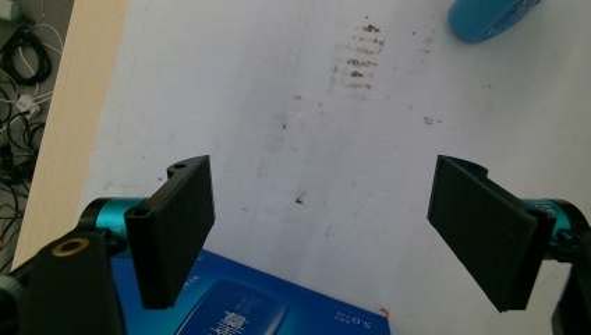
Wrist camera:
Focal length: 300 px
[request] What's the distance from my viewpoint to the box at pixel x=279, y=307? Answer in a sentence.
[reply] The box at pixel x=279, y=307 has a depth from the camera of 25.0 centimetres.
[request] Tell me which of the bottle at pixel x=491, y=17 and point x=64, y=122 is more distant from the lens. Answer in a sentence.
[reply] Out of the bottle at pixel x=491, y=17 and point x=64, y=122, the one further from the camera is point x=64, y=122.
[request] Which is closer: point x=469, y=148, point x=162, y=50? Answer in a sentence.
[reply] Comparing point x=469, y=148 and point x=162, y=50, the smaller distance from the camera belongs to point x=469, y=148.
